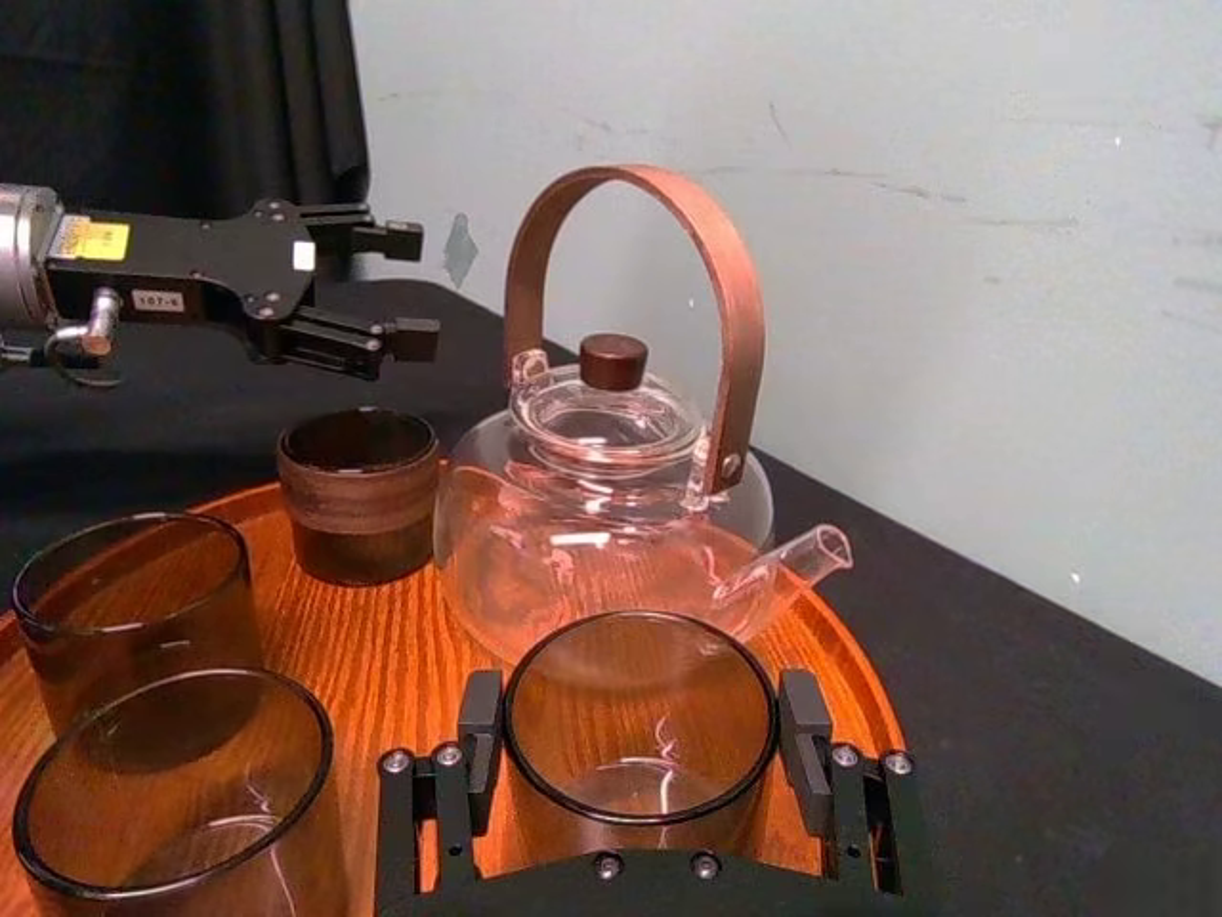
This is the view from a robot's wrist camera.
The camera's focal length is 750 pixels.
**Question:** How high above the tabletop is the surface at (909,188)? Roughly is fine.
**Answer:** 177 mm.

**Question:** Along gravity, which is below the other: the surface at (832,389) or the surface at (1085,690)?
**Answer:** The surface at (1085,690).

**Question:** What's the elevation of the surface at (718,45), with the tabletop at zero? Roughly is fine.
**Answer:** 243 mm.

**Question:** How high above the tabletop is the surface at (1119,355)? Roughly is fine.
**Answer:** 122 mm.

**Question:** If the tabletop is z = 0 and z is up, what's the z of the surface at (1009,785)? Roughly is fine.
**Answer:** 0 mm.

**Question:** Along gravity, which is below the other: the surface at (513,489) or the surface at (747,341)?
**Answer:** The surface at (513,489).

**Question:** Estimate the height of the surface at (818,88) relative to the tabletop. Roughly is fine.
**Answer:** 222 mm.

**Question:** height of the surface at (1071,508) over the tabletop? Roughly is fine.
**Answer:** 45 mm.

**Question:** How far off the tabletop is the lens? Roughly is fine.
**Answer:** 212 mm.

